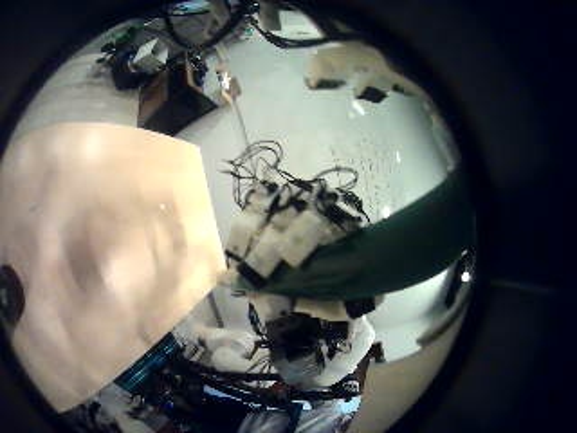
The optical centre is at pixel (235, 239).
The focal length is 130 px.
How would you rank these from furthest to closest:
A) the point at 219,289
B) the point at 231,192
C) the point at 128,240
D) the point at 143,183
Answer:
1. the point at 219,289
2. the point at 231,192
3. the point at 143,183
4. the point at 128,240

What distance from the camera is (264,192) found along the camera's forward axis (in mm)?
109

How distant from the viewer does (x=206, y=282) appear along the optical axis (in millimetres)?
627

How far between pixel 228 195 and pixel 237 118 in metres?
0.697

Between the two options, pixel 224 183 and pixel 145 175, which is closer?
pixel 145 175

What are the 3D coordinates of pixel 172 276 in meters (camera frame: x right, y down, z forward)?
(-0.231, 0.136, 0.461)

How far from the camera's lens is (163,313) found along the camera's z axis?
15.80 inches

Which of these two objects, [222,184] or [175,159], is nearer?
[175,159]

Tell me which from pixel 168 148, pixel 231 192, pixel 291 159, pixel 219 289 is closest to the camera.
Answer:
pixel 168 148

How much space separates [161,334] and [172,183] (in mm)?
575

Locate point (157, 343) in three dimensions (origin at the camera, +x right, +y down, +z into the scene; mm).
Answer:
(-294, 396, 387)

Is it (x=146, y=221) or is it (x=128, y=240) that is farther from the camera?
(x=146, y=221)

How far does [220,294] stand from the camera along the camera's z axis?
58.89 inches

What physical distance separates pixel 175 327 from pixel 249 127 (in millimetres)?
1382

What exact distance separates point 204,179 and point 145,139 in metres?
0.361

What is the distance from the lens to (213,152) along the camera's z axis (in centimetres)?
106.8

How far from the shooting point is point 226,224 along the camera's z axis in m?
1.214

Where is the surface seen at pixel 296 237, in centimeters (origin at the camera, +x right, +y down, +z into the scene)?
(3.4, -0.2, 7.1)

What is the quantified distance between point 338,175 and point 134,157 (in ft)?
3.728

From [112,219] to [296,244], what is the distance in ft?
1.438

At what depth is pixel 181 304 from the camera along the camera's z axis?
1.569 ft

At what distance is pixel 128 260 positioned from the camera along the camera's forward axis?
327 millimetres

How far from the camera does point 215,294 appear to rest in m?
1.534
